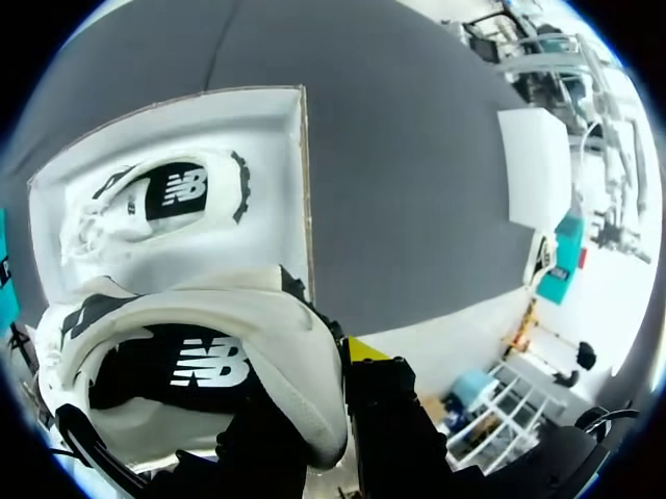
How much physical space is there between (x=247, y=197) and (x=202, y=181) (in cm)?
6.5

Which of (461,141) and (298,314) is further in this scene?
(461,141)

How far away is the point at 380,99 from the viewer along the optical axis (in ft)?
0.85

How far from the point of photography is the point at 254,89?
128mm

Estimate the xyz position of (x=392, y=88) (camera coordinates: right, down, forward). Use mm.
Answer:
(90, -260, 261)

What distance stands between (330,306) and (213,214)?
0.22 m

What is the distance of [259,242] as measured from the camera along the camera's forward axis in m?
0.26

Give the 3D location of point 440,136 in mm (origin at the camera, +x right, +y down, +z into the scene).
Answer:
(186, -211, 314)

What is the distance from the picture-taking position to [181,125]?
0.16 m

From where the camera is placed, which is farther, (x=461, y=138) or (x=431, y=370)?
(x=431, y=370)

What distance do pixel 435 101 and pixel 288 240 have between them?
35.1 centimetres

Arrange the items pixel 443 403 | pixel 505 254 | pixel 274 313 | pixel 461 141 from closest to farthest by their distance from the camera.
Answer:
pixel 274 313, pixel 461 141, pixel 505 254, pixel 443 403

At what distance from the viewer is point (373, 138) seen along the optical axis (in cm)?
27.6

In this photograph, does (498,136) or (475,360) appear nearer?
(498,136)

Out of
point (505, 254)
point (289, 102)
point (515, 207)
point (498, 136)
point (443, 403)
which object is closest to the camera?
point (289, 102)

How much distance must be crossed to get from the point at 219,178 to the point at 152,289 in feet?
0.70

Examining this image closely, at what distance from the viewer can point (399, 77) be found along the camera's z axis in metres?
0.26

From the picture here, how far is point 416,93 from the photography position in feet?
0.90

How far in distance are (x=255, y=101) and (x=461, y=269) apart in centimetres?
47.4

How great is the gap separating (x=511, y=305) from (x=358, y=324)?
334.7 centimetres

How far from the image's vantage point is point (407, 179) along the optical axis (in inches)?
12.34

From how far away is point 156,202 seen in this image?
0.17 metres

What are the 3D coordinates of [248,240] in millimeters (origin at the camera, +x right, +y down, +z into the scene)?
(-107, -19, 255)
